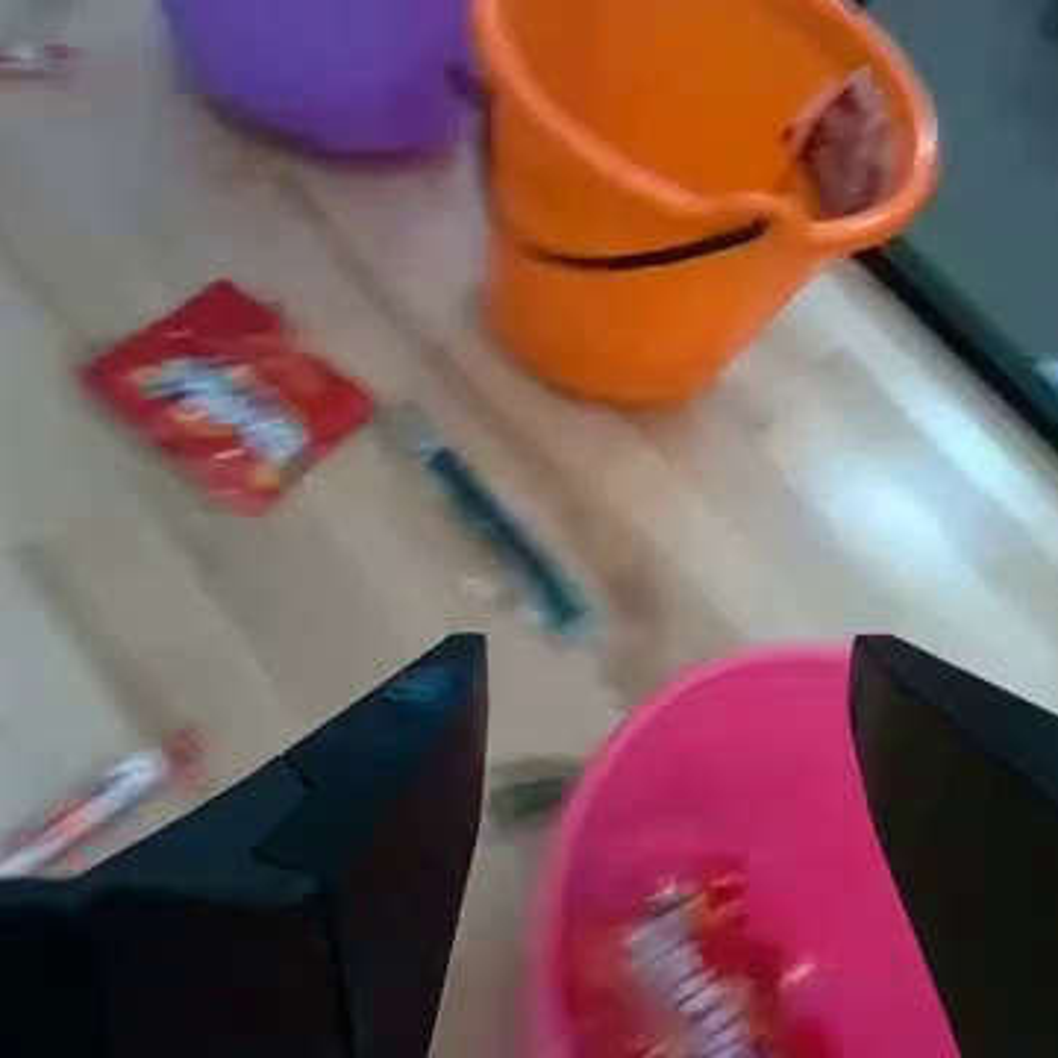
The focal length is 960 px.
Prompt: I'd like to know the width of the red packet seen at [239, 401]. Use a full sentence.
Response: The width across the red packet seen at [239, 401] works out to 0.084m.

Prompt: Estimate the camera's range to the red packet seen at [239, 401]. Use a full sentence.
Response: Looking through the camera, the red packet seen at [239, 401] is about 0.353m away.

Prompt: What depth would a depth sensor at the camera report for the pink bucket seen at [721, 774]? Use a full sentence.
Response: Along the camera's viewing axis, the pink bucket seen at [721, 774] is 0.275m out.

